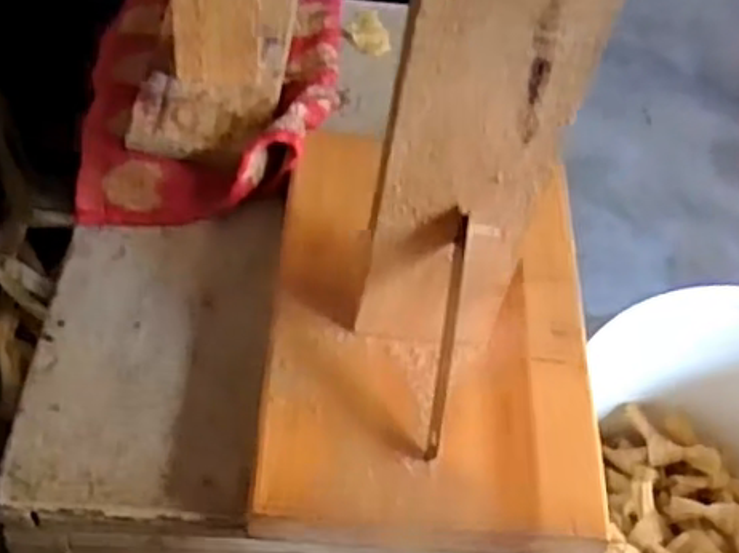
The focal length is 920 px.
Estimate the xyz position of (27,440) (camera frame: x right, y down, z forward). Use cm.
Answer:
(-14.3, 6.9, 38.1)

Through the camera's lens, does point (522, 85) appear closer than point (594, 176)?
Yes

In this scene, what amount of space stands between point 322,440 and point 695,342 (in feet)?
1.323

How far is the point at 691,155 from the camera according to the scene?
1247mm

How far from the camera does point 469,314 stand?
1.250 feet

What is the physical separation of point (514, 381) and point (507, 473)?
4.4 centimetres

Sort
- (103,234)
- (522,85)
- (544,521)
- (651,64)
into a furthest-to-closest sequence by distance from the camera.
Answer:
(651,64) > (103,234) > (544,521) > (522,85)

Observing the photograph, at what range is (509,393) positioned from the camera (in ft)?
1.284

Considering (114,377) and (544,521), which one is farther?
(114,377)

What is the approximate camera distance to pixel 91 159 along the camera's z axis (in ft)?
1.570

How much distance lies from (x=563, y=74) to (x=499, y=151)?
36mm

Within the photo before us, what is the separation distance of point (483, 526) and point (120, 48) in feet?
1.174

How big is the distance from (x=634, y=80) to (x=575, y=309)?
0.999 m

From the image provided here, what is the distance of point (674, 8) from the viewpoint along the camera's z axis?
4.770 feet

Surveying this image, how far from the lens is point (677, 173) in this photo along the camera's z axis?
3.998ft

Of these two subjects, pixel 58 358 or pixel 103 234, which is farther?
pixel 103 234

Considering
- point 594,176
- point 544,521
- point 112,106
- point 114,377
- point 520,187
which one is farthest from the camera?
point 594,176

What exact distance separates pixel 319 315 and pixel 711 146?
100.1 centimetres

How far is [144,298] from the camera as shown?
43.2 cm

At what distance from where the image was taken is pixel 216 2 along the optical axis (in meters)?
0.459

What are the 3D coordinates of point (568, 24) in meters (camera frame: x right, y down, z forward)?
(0.058, -0.074, 0.275)

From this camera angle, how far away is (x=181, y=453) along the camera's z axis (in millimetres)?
385

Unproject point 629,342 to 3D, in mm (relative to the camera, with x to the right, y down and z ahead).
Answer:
(196, 50, 704)
